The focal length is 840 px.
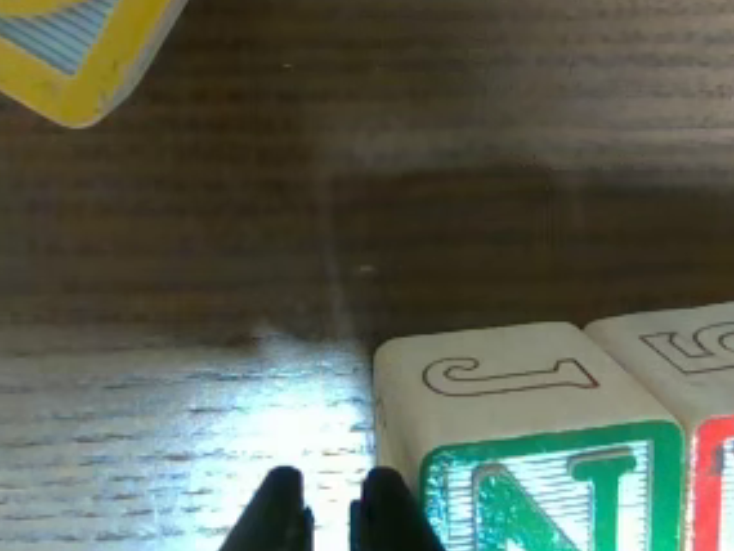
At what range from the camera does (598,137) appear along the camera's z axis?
113 mm

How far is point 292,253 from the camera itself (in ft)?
0.36

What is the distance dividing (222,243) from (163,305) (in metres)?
0.01

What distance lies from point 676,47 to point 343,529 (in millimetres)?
81

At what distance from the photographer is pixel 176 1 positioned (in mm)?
74

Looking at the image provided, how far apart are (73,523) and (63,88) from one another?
70mm

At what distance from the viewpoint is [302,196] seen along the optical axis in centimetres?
10.9

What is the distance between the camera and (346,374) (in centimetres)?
11.7

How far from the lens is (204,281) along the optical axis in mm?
110

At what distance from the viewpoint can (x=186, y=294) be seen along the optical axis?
11.0 centimetres

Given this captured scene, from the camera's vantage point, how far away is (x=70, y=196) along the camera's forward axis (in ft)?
0.34

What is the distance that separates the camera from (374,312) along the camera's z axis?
115 mm

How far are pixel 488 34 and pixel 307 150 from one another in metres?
0.03

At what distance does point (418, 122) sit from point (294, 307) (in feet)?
0.10

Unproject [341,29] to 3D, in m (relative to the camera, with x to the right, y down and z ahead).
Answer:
(-0.003, -0.031, 0.103)

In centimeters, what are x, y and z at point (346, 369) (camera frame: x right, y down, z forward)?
(-0.3, 1.3, 11.7)

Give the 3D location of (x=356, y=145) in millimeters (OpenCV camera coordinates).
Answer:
(-1, -17, 108)

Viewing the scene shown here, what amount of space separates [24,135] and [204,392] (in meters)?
0.04
